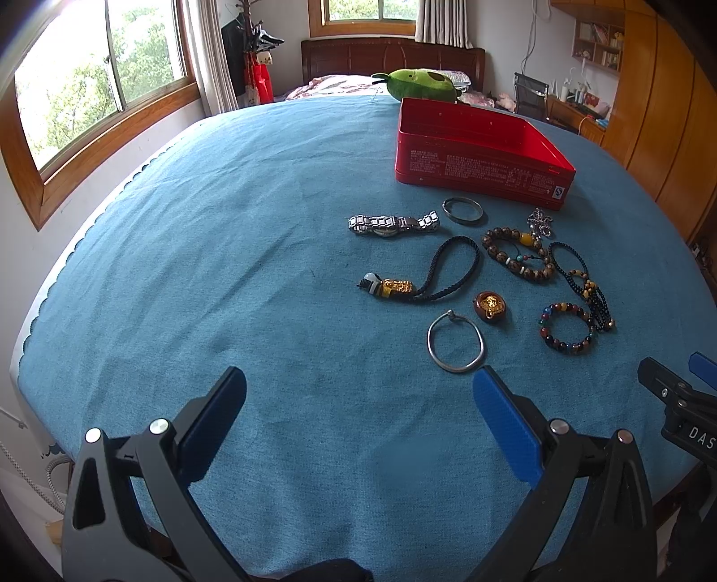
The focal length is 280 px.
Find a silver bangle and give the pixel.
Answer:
(455, 341)

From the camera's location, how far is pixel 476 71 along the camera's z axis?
1882 mm

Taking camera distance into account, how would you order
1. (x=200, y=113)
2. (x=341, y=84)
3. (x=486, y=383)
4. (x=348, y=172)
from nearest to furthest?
(x=486, y=383)
(x=348, y=172)
(x=200, y=113)
(x=341, y=84)

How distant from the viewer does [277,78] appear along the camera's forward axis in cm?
207.1

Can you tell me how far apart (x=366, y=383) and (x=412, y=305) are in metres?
0.075

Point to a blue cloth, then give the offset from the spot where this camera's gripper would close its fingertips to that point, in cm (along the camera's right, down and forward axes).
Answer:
[223,268], offset (-13.4, -6.0, 11.8)

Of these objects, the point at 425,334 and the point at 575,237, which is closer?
the point at 425,334

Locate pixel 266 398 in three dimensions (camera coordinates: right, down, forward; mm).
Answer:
(-65, 73, 175)

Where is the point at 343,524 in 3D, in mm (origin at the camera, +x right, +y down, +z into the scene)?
(-9, 140, 123)

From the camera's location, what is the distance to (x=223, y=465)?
14.4 cm

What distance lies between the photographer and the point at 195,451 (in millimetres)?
62

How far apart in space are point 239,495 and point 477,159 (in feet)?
1.306

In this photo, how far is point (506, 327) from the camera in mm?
204

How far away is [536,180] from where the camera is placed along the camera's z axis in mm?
280

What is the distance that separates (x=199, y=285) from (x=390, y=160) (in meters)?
0.307

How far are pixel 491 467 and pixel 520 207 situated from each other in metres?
0.306

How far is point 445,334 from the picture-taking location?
0.668 ft

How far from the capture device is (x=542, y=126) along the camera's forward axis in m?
0.575

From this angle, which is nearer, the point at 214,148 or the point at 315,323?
the point at 315,323
